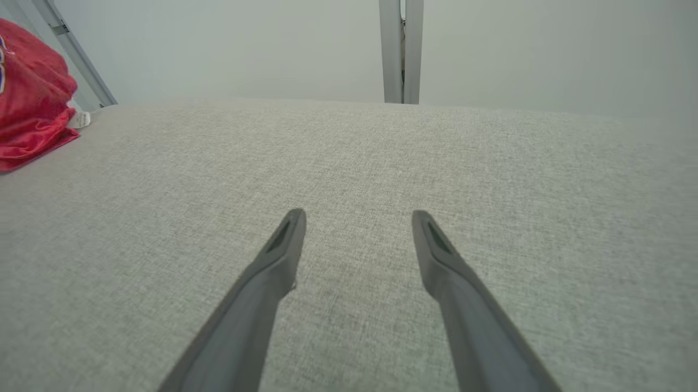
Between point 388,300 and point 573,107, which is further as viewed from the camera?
point 573,107

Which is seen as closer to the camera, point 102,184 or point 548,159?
point 548,159

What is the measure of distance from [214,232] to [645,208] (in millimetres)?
237

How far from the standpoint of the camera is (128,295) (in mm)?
135

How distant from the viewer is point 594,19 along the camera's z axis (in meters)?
0.382

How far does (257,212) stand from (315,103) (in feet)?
0.598

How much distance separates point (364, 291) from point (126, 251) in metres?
0.145

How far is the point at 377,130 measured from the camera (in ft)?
0.763

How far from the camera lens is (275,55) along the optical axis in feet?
1.984

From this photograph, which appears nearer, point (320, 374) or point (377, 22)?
point (320, 374)

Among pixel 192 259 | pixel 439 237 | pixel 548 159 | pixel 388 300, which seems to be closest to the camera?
pixel 439 237

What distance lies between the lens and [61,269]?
0.155 metres

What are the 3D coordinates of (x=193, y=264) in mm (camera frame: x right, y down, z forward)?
(-83, 38, 142)

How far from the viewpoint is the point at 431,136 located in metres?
0.213

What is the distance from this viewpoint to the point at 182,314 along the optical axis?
122 mm

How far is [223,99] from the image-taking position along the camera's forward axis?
1.195 feet

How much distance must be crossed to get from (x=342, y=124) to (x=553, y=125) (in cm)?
17.4

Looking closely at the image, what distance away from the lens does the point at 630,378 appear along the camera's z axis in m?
0.084

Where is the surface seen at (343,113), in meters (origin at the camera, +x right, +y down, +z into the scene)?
(-0.006, -0.082, 0.272)

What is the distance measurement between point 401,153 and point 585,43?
1.453ft

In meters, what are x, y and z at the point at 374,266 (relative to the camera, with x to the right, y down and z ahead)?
(0.012, 0.034, 0.128)

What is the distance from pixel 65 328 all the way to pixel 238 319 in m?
0.138

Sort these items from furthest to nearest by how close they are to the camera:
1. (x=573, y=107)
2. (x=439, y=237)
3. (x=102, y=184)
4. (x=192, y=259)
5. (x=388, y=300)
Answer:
(x=573, y=107) > (x=102, y=184) > (x=192, y=259) > (x=388, y=300) > (x=439, y=237)
